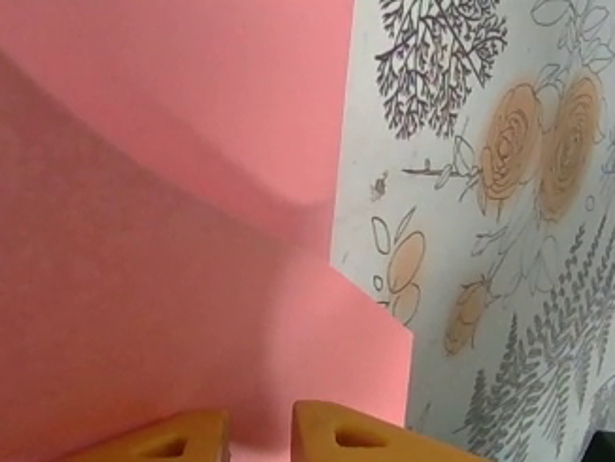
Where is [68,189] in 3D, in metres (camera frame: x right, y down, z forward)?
(-0.022, -0.004, 0.067)

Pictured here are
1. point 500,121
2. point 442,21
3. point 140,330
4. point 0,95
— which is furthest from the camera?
point 500,121

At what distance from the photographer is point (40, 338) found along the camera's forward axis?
71 millimetres

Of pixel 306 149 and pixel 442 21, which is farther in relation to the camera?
pixel 442 21

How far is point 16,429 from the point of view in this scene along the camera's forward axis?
0.072 meters

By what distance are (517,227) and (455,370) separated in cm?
3.7

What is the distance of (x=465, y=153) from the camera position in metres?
0.146

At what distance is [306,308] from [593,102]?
131 mm

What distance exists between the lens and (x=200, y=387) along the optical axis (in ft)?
0.299

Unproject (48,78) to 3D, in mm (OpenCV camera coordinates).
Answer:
(-23, -13, 63)

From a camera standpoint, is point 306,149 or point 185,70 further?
point 306,149

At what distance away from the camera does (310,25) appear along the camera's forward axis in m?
0.090

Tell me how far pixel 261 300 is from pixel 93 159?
3.4 centimetres

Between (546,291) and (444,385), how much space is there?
58 millimetres

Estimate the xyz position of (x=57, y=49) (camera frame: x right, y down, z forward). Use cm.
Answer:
(-2.2, -1.6, 6.3)

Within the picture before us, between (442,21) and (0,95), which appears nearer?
(0,95)

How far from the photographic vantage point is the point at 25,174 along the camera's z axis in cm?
6.3

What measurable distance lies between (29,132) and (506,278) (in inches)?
5.70

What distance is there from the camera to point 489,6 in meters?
0.137

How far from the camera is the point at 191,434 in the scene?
0.083 meters

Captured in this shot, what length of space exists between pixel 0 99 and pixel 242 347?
0.154ft

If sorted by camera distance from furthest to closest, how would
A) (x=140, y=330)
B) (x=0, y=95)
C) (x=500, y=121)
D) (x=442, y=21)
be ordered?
(x=500, y=121) → (x=442, y=21) → (x=140, y=330) → (x=0, y=95)

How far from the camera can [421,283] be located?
0.488 ft
